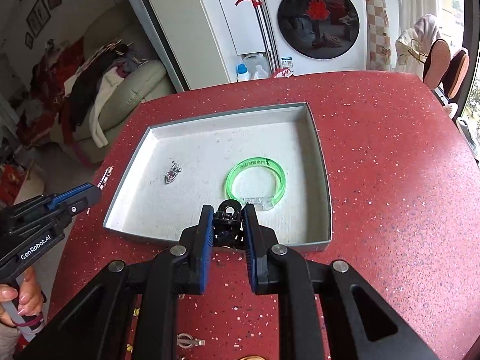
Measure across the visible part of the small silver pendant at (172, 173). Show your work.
Actual size ≈ 3.8 cm
Edges: (166, 184), (178, 163)
Apparent size = √((178 - 166)² + (184 - 163)²) = 24 px
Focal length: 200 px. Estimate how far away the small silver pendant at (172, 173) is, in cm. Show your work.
Distance from the camera = focal length × actual size / apparent size = 200 × 3.8 / 24 = 31.7 cm
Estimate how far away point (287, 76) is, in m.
1.11
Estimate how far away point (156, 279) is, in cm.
5.7
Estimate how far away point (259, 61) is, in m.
1.21
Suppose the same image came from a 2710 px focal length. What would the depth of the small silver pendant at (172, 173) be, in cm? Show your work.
Distance from the camera = focal length × actual size / apparent size = 2710 × 3.8 / 24 = 429.1 cm
